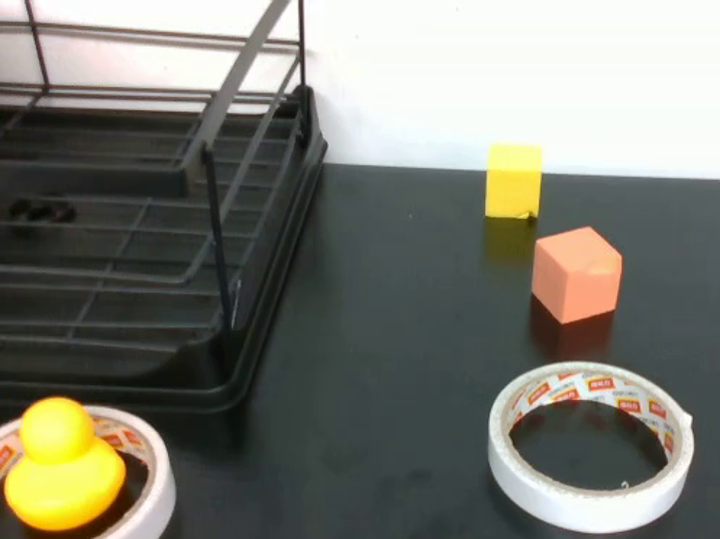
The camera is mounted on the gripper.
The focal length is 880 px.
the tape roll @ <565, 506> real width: 9.2 centimetres.
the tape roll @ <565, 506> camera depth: 37.6 centimetres.
